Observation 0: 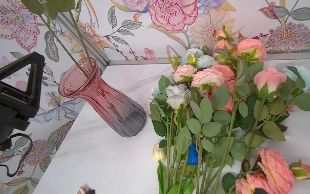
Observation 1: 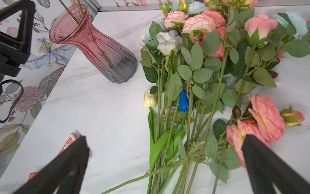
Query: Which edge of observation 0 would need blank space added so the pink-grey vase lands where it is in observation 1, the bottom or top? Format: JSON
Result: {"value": "bottom"}
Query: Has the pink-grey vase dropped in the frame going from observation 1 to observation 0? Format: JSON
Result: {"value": "yes"}
